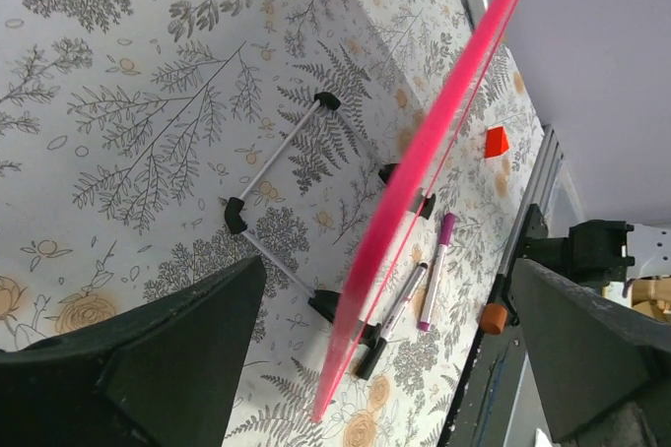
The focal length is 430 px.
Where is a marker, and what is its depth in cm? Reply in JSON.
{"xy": [446, 229], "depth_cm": 49.6}
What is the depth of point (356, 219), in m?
0.40
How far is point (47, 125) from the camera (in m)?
0.22
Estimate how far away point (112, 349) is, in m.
0.07
